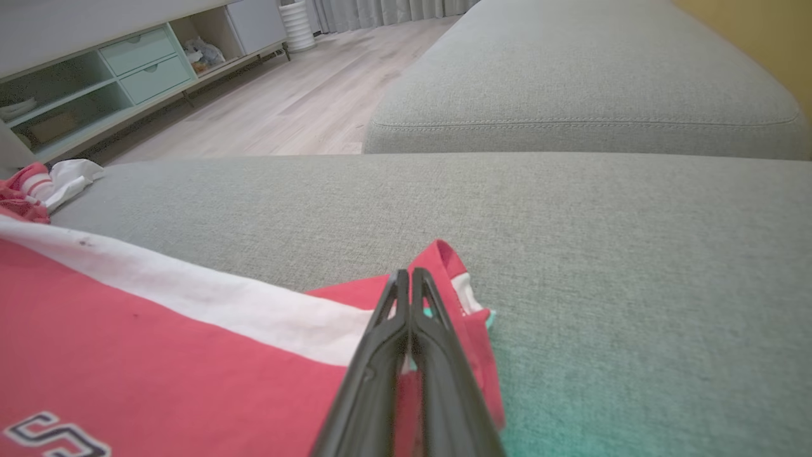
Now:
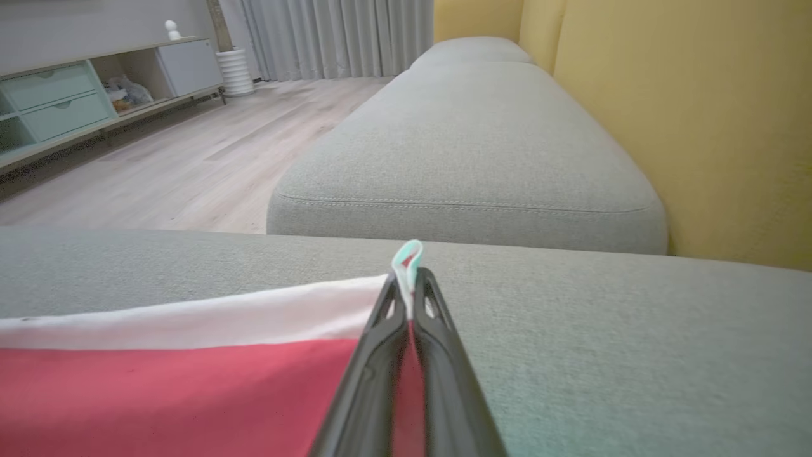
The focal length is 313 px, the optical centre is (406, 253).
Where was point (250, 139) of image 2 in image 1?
[317, 92]
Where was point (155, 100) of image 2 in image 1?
[227, 60]
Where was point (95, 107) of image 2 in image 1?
[178, 69]
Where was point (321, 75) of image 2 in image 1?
[380, 21]
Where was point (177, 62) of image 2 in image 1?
[244, 19]
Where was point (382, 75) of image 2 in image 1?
[444, 15]
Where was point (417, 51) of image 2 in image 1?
out of view
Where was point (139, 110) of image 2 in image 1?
[214, 71]
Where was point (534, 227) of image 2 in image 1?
[656, 143]
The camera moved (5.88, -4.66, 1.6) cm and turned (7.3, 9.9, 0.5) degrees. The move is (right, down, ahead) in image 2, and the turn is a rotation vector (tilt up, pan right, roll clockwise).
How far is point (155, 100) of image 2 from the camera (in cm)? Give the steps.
Match in image 1: (227, 60)
Lens distortion: too large to triangulate
Depth by eye ≈ 208.3 cm
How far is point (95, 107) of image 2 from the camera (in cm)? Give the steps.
Match in image 1: (178, 69)
Lens distortion: too large to triangulate
Depth by eye ≈ 163.0 cm
